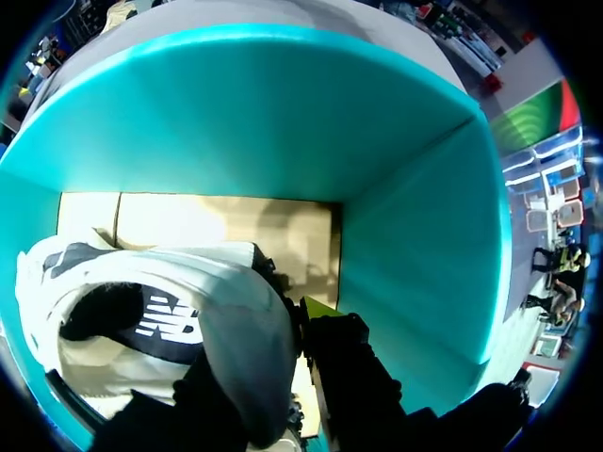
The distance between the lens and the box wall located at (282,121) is 6 cm.
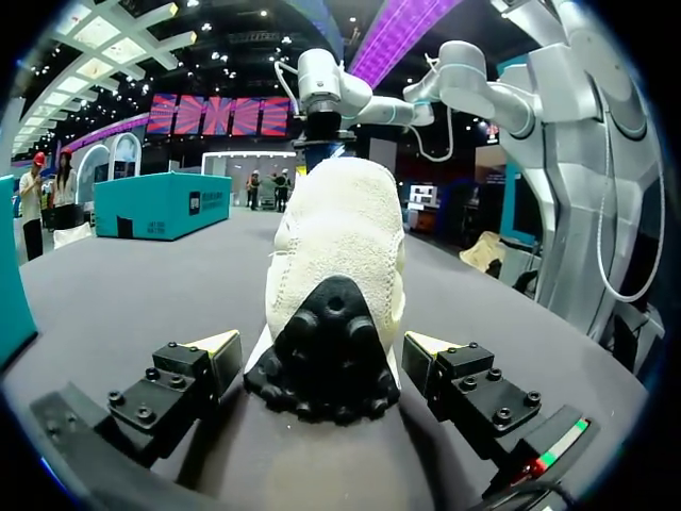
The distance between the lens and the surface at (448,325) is 19 cm.
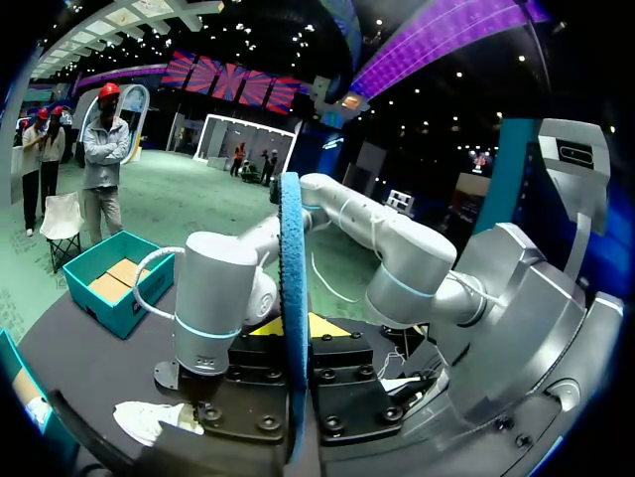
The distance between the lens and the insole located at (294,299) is 7 cm.
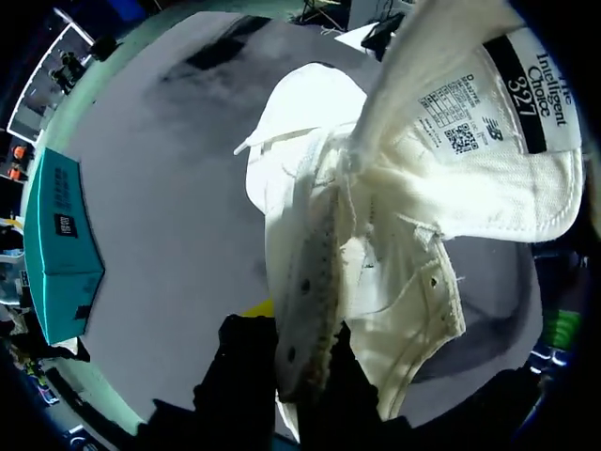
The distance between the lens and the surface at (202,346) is 22 cm.
